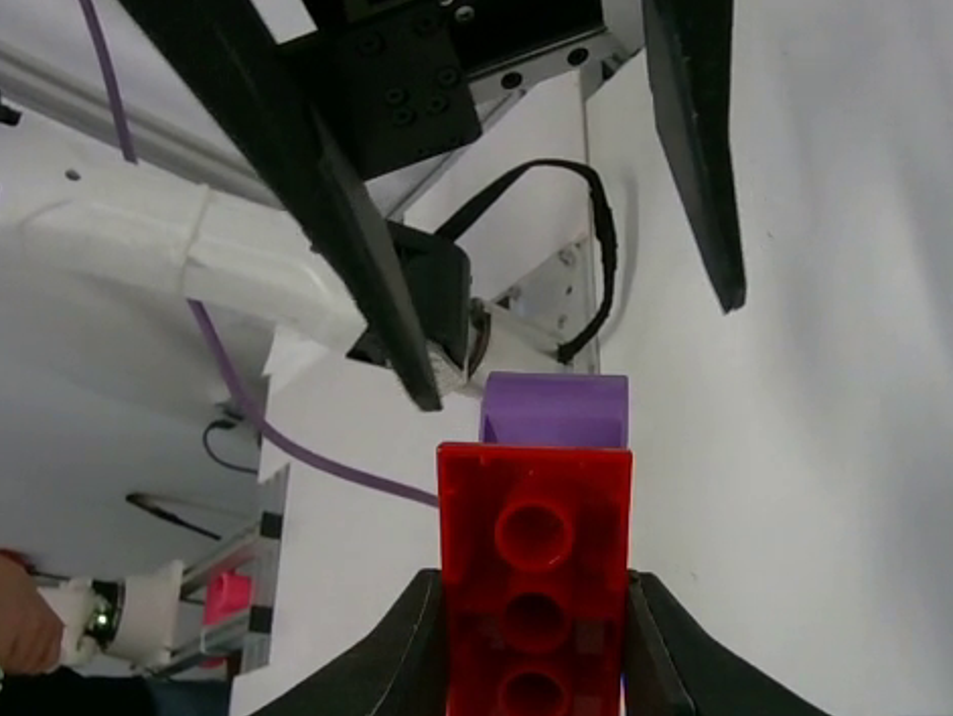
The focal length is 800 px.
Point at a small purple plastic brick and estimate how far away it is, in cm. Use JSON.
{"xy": [528, 410], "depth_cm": 16.9}
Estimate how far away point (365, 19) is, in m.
0.193
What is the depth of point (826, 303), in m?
0.423
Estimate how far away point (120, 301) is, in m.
1.142
